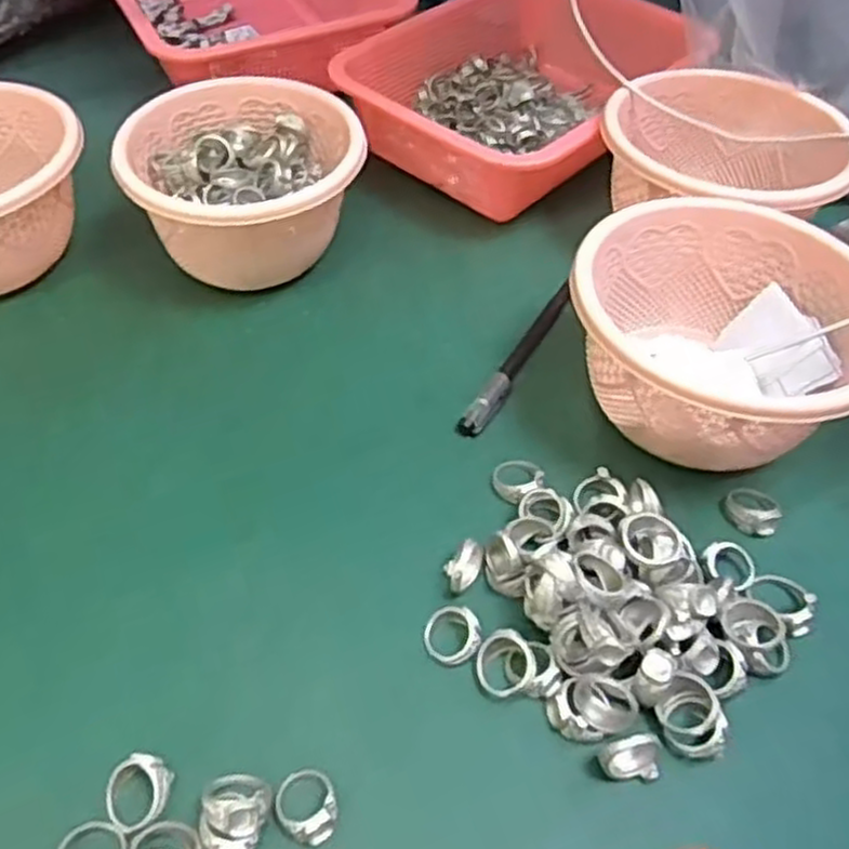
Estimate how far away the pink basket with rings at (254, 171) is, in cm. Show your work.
Opposite edges: (110, 157), (367, 157)
True size ~ 16.5 cm
Apparent size = 367 - 110 = 257 px
Focal length ~ 810 px
Distance = focal length * true size / apparent size = 810 * 16.5 / 257 = 52.0 cm
